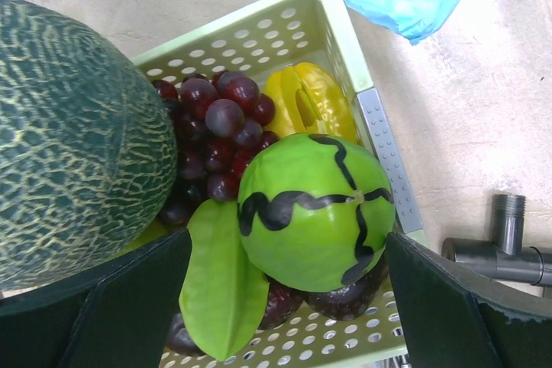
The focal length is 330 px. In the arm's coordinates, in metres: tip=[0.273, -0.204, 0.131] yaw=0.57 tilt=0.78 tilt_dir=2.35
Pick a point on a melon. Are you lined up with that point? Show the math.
Melon: at (317, 207)
Going straight down, the gripper lands at: (287, 240)
Gap right in the image ≈ 0.015 m
Gap up in the image ≈ 0.018 m
Image right, in the arm's axes = (cos(yaw), sin(yaw)) = (cos(0.57), sin(0.57)) = (0.842, 0.540)
Image up, in the arm's axes = (-sin(yaw), cos(yaw)) = (-0.540, 0.842)
Move = gap right × image right + gap up × image up = 0.015 × (0.842, 0.540) + 0.018 × (-0.540, 0.842) = (0.003, 0.023) m
Goal = tip + move = (0.273, -0.204) + (0.003, 0.023) = (0.276, -0.181) m
Distance to move = √(0.003² + 0.023²) = 0.023 m
Lined up (within 0.02 m)? 0.023 ≥ 0.02, so no
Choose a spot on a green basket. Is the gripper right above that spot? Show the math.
Green basket: at (278, 34)
Going straight down, the gripper lands at: (287, 240)
Gap right in the image ≈ -0.021 m
Gap up in the image ≈ 0.115 m
Image right, in the arm's axes = (cos(yaw), sin(yaw)) = (cos(0.57), sin(0.57)) = (0.842, 0.540)
Image up, in the arm's axes = (-sin(yaw), cos(yaw)) = (-0.540, 0.842)
Move = gap right × image right + gap up × image up = -0.021 × (0.842, 0.540) + 0.115 × (-0.540, 0.842) = (-0.080, 0.085) m
Goal = tip + move = (0.273, -0.204) + (-0.080, 0.085) = (0.193, -0.119) m
Distance to move = √((-0.080)² + 0.085²) = 0.117 m
Lined up (within 0.02 m)? 0.117 ≥ 0.02, so no
